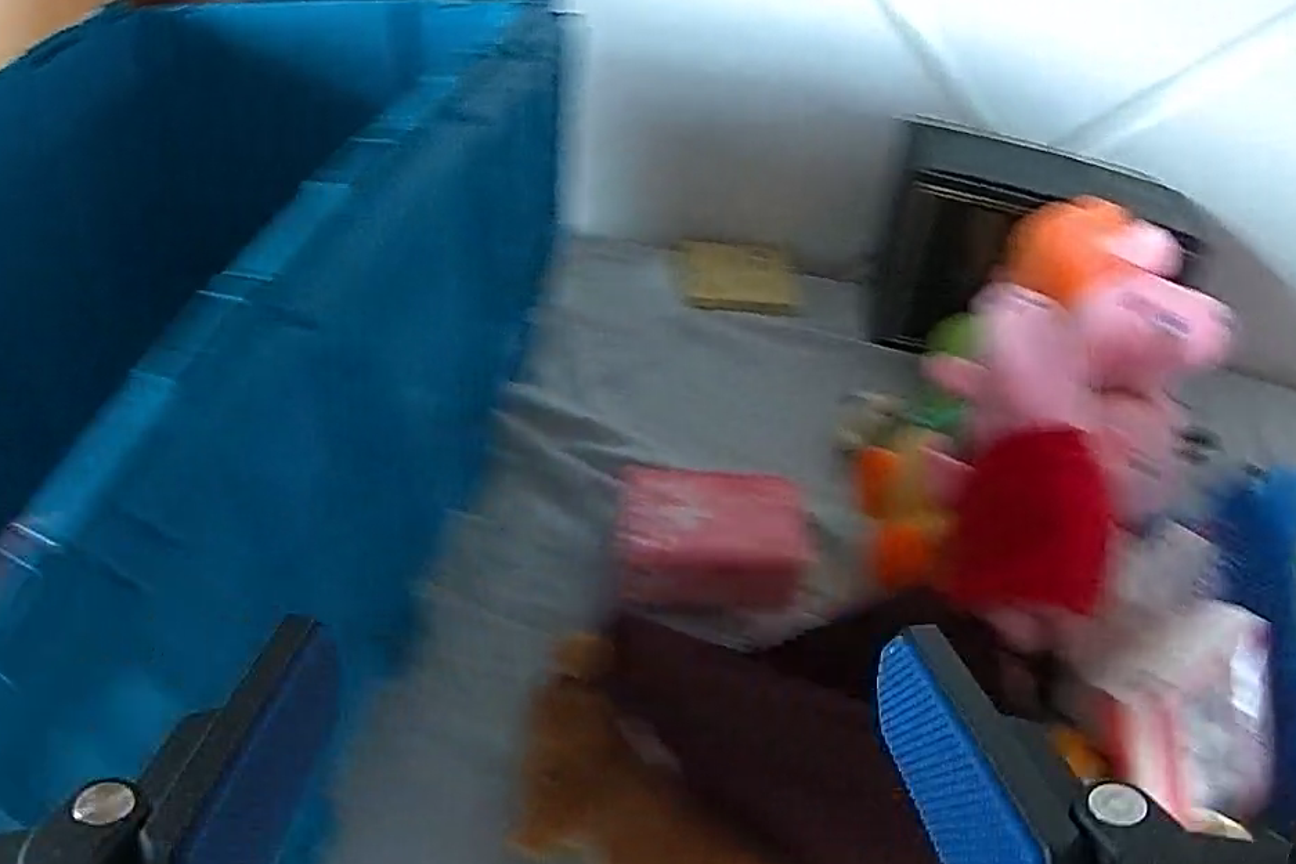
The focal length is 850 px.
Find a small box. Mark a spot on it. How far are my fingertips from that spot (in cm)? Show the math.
Where the fingertips would meet: pixel (610, 642), depth ≈ 12.9 cm
Small box: pixel (700, 535), depth ≈ 51.0 cm
Ahead = object depth − fingertip depth = 51.0 − 12.9 = 38.1 cm
Right of the fingertips ≈ 5.8 cm
Down from the fingertips ≈ 4.1 cm
Straight-line distance = √(ahead² + right² + down²) = √(38.1² + 5.8² + 4.1²) = 38.8 cm
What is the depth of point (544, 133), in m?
0.51
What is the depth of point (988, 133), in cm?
70.0
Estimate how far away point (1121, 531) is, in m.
0.39
